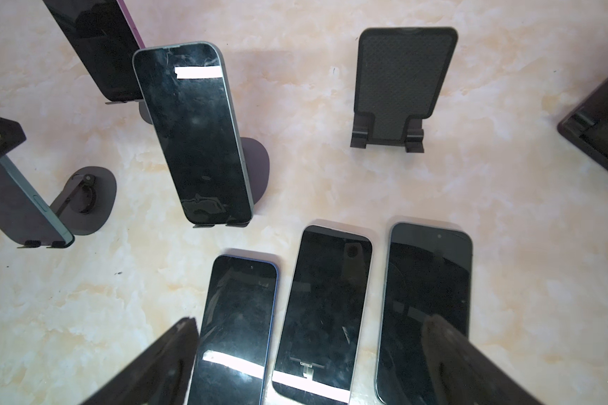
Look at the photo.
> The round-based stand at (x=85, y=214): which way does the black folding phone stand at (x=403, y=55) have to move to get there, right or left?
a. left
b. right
a
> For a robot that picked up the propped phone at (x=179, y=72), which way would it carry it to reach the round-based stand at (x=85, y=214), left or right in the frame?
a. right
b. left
b
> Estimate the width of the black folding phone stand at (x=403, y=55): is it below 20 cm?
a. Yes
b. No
a
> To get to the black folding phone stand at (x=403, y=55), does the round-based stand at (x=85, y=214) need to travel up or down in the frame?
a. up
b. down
a
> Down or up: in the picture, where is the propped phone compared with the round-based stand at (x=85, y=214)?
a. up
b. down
a
